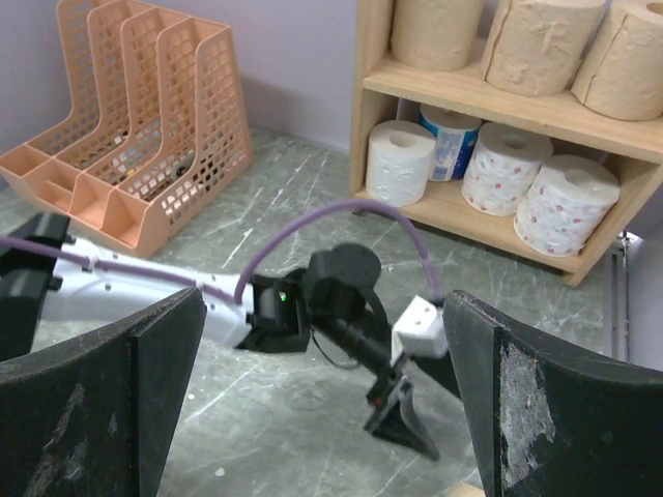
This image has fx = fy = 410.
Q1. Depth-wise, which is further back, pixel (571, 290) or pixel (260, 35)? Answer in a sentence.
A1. The more distant is pixel (260, 35).

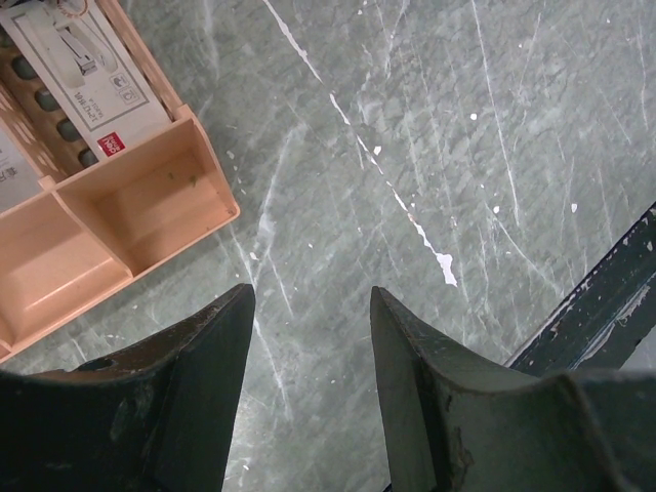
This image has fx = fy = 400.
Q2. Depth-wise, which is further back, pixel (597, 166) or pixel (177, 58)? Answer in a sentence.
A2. The more distant is pixel (597, 166).

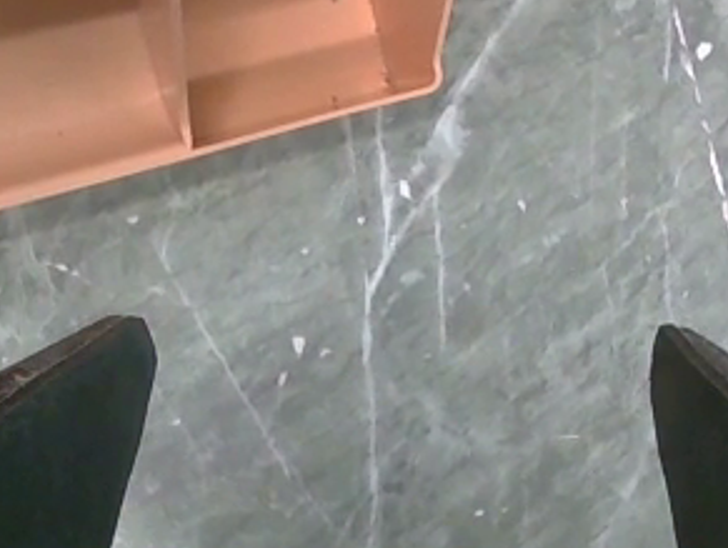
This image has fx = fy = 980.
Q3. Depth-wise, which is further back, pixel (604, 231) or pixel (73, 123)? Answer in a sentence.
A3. The more distant is pixel (604, 231).

